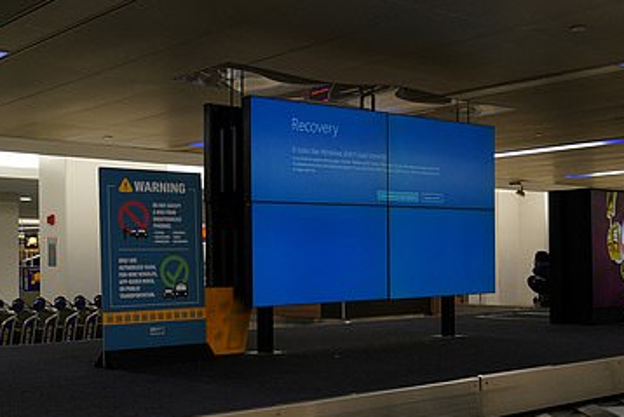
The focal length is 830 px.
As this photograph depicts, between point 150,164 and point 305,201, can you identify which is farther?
point 150,164

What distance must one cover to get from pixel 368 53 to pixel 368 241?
6.66 ft

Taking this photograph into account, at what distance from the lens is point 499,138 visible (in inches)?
530

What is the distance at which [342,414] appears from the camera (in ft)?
13.7

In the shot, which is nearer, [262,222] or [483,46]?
[262,222]

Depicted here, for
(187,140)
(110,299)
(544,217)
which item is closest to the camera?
(110,299)

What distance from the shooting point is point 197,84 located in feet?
30.7

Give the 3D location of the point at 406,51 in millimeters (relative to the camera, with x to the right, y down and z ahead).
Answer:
(898, -1472, 7848)

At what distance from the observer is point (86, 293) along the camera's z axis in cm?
1616

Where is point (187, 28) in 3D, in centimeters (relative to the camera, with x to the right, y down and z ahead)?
(-103, -149, 710)

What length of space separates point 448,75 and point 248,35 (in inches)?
99.8

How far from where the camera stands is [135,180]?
593 centimetres

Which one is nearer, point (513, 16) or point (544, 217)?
point (513, 16)

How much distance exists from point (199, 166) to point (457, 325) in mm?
9060

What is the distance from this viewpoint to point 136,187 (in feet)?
19.5

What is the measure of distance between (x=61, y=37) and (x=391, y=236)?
334 cm

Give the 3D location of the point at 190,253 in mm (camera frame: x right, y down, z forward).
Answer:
(-892, 338, 6189)

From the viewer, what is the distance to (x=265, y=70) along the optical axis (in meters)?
8.34

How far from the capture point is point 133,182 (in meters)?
5.93

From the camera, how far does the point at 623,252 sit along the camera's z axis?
891 cm

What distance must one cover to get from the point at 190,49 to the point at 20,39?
1.46 meters

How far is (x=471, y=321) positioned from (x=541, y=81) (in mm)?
2837

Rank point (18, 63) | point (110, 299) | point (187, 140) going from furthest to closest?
point (187, 140)
point (18, 63)
point (110, 299)
